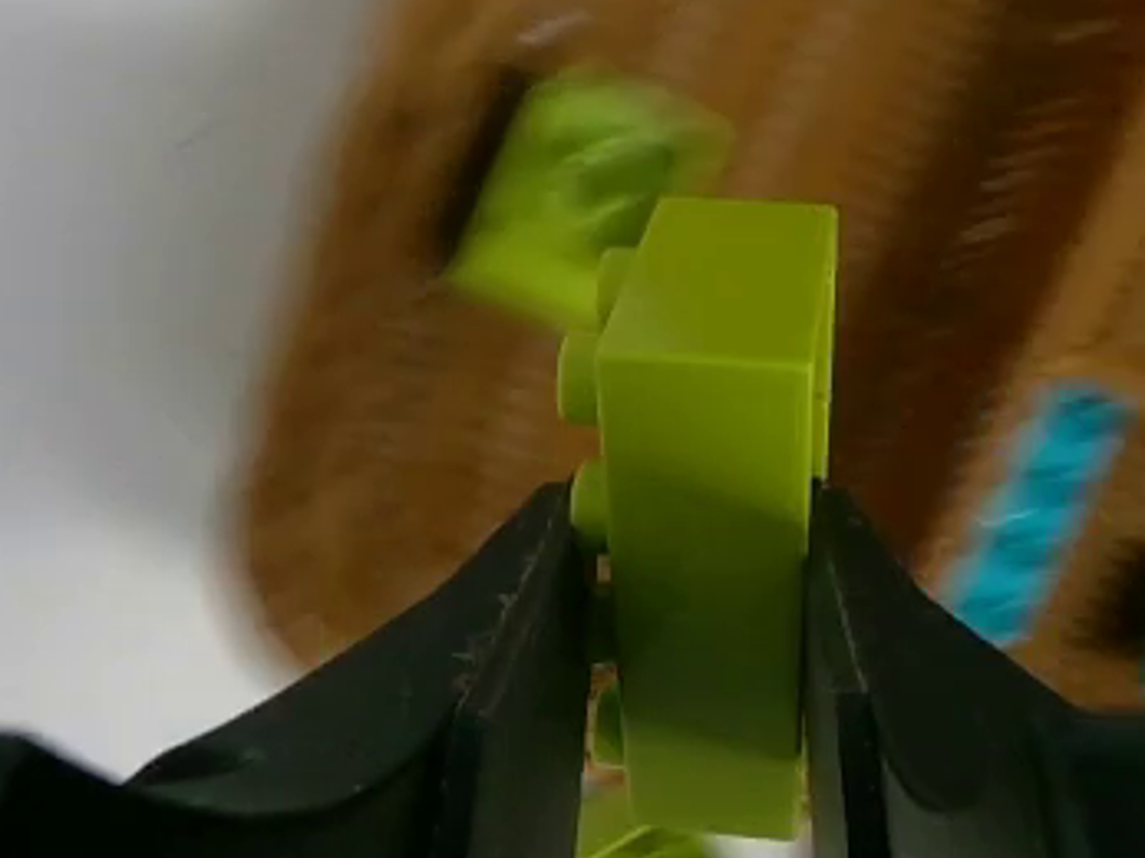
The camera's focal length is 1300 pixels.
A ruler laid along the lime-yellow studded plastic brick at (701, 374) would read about 70 millimetres.
